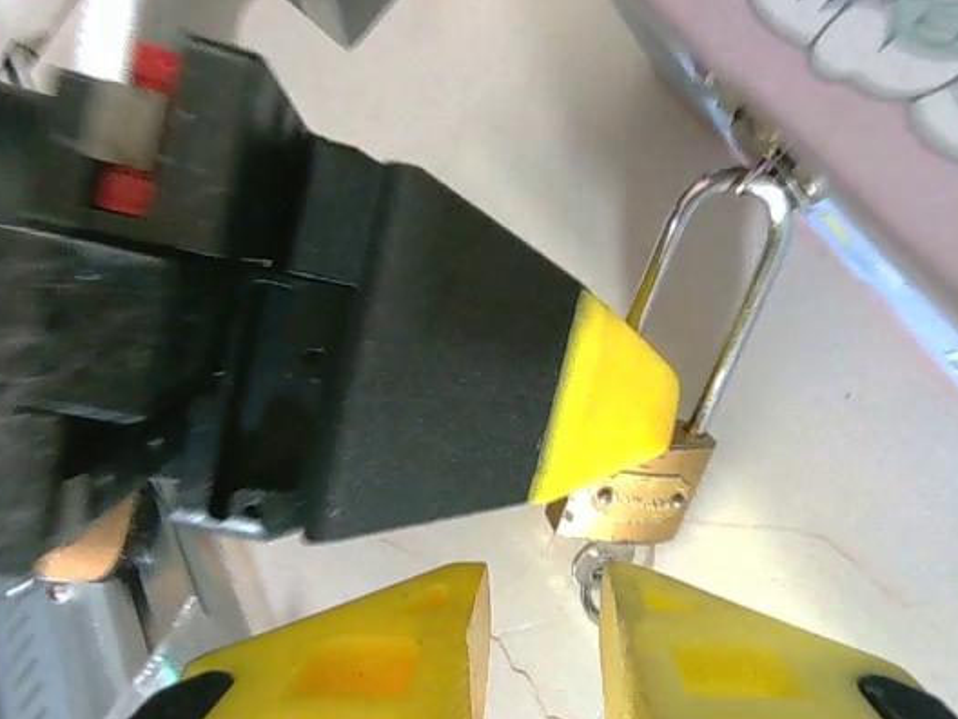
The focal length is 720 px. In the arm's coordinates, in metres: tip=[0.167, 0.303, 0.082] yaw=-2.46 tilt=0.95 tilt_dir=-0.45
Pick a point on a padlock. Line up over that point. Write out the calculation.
Padlock: at (641, 505)
Where the gripper would land: (716, 603)
Error right in the picture ≈ -0.008 m
Error up in the picture ≈ 0.019 m
Picture right, in the arm's axes = (cos(yaw), sin(yaw)) = (cos(-2.46), sin(-2.46)) = (-0.777, -0.630)
Picture up, in the arm's axes = (-sin(yaw), cos(yaw)) = (0.630, -0.777)
Move = error right · picture right + error up · picture up = -0.008 · (-0.777, -0.630) + 0.019 · (0.630, -0.777) = (0.018, -0.010) m
Goal = tip + move = (0.167, 0.303) + (0.018, -0.010) = (0.185, 0.293) m
Length of the move = √(0.018² + (-0.010)²) = 0.021 m
Lined up to begin with (within 0.02 m)? 0.021 ≥ 0.02, so no
